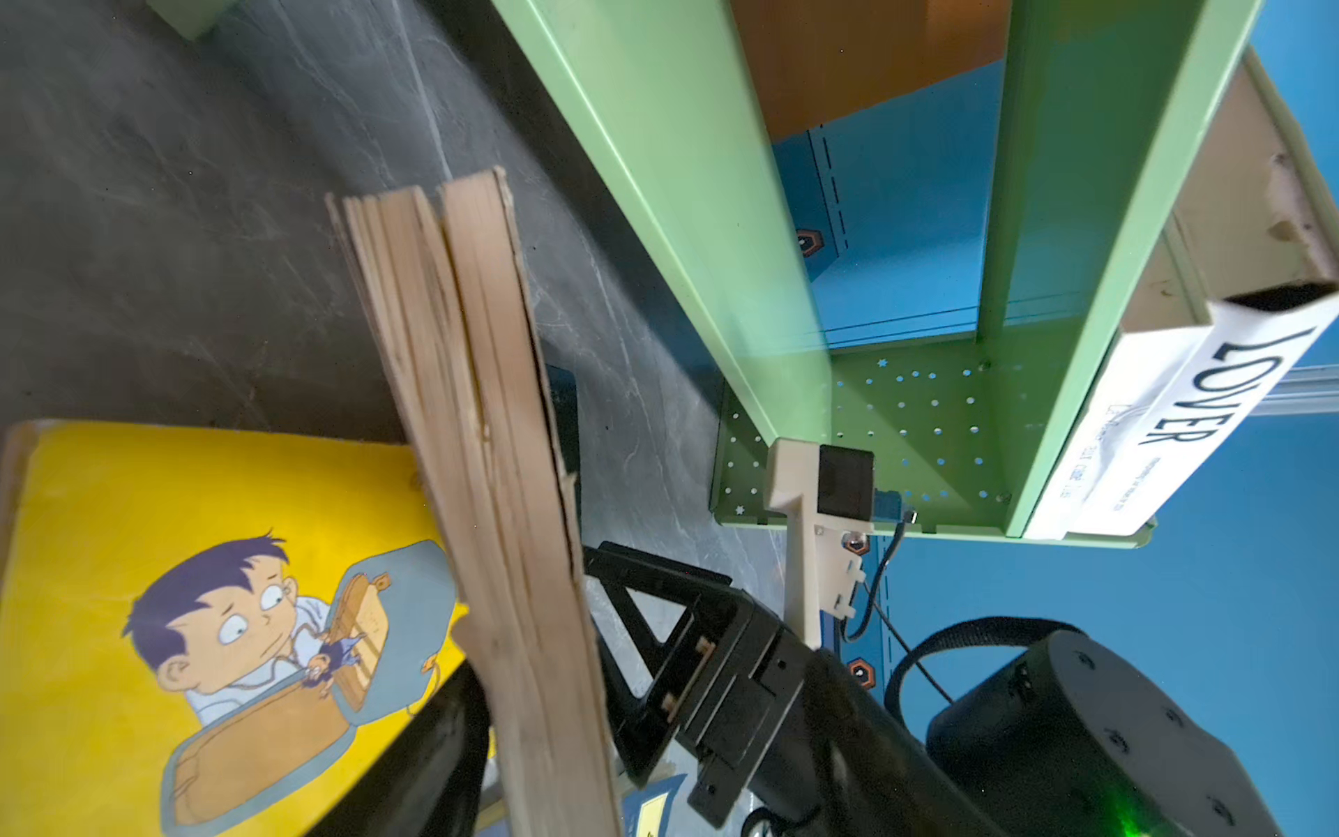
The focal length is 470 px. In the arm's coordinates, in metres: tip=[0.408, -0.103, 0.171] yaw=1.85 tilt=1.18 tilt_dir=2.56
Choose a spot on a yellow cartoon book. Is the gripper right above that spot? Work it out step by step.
Yellow cartoon book: at (230, 608)
Where the gripper would land: (281, 609)
Gap right in the image ≈ -0.014 m
Gap up in the image ≈ 0.002 m
Image right, in the arm's axes = (cos(yaw), sin(yaw)) = (cos(1.85), sin(1.85)) = (-0.276, 0.961)
Image up, in the arm's axes = (-sin(yaw), cos(yaw)) = (-0.961, -0.276)
Move = gap right × image right + gap up × image up = -0.014 × (-0.276, 0.961) + 0.002 × (-0.961, -0.276) = (0.002, -0.014) m
Goal = tip + move = (0.408, -0.103) + (0.002, -0.014) = (0.410, -0.117) m
Distance to move = √(0.002² + (-0.014)²) = 0.014 m
Lined up (within 0.02 m)? 0.014 < 0.02, so yes
